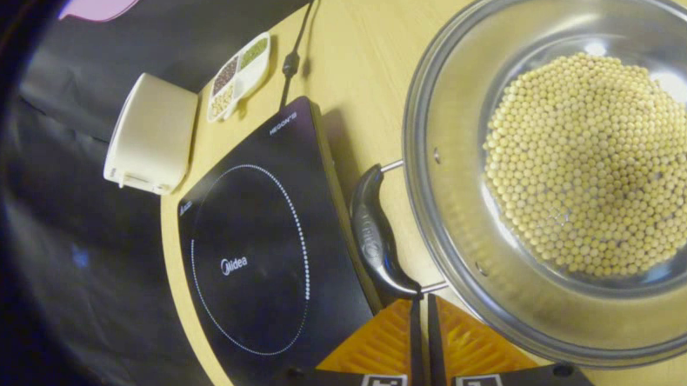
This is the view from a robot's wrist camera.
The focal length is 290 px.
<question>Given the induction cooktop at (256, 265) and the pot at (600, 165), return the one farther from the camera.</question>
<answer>induction cooktop</answer>
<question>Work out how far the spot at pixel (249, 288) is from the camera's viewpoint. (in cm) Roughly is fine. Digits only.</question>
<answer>24</answer>
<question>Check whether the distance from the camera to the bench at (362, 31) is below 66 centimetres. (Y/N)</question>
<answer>Y</answer>
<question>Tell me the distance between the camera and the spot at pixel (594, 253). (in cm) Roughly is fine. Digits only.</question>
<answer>13</answer>
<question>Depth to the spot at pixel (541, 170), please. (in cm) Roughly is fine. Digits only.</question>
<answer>16</answer>
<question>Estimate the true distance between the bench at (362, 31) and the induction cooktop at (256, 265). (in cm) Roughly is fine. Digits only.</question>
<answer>33</answer>
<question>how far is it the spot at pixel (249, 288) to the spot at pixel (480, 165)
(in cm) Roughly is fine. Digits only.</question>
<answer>23</answer>
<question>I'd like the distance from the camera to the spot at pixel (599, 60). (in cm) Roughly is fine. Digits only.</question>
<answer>13</answer>
